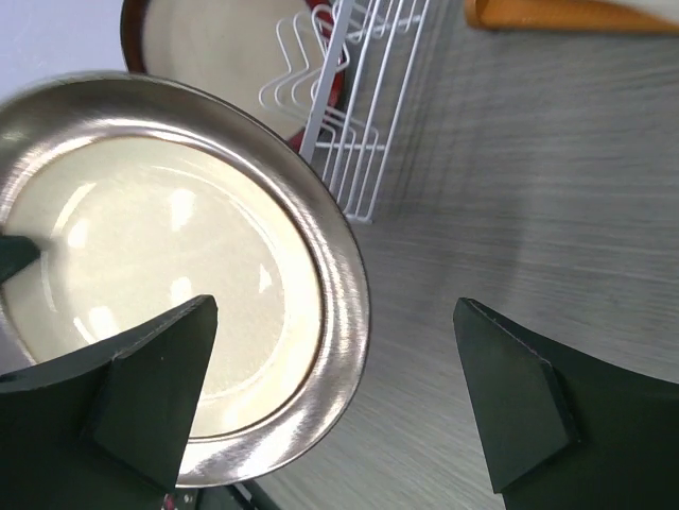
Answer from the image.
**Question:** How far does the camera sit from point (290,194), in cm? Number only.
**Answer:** 18

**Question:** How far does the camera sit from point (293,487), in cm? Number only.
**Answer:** 40

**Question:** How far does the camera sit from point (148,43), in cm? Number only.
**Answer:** 35

